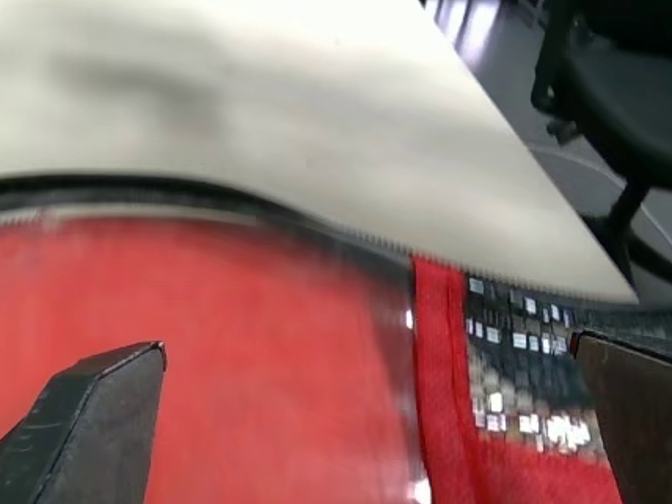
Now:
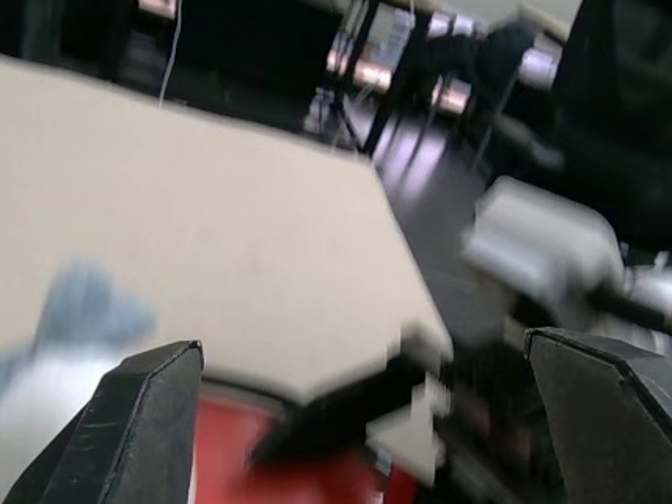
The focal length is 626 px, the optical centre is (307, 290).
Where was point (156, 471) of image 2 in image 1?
on the gripper
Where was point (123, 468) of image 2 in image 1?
on the gripper
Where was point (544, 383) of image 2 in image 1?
on the gripper
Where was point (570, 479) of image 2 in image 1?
on the gripper
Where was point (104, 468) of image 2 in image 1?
on the gripper
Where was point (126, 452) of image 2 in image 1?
on the gripper
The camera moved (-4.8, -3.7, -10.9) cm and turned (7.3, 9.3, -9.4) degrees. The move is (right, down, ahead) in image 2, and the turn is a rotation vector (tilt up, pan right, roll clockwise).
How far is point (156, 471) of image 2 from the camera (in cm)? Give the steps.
In image 1: it moves with the camera, so can't triangulate
Estimated depth ~ 7.7 cm
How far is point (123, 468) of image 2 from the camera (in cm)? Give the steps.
In image 1: it moves with the camera, so can't triangulate
Estimated depth ~ 6.7 cm
